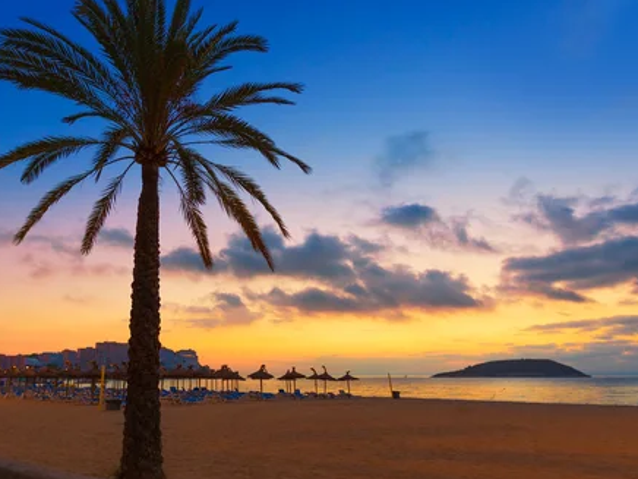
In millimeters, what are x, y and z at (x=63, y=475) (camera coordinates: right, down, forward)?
(-3476, 3185, 7055)

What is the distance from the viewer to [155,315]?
9799mm

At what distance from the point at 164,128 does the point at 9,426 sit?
50.9 ft

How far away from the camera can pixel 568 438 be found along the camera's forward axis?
18792mm

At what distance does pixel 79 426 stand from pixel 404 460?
42.9ft

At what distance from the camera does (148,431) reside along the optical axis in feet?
31.1

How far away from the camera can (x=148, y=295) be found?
31.9 feet

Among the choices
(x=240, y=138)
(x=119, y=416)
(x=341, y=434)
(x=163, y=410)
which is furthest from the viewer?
(x=163, y=410)

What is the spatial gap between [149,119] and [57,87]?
6.74 ft

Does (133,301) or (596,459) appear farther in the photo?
(596,459)

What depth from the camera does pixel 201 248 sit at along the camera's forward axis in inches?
526

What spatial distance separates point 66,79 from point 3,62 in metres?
1.21

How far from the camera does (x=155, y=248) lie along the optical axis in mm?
10037

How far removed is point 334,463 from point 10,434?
11.4 m

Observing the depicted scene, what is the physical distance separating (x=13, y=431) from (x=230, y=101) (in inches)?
586

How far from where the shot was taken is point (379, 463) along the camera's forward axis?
13.3 m

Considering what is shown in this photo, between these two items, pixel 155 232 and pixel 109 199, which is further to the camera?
pixel 109 199

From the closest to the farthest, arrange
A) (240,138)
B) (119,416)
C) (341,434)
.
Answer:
(240,138), (341,434), (119,416)

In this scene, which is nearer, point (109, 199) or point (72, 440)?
point (109, 199)

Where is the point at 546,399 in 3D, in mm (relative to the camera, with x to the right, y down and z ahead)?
(33555, 23492, 82343)

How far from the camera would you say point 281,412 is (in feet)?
96.2

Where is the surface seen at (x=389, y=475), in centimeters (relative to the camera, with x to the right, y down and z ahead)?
(149, 505, 1176)

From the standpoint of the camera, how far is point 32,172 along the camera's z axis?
11104 millimetres
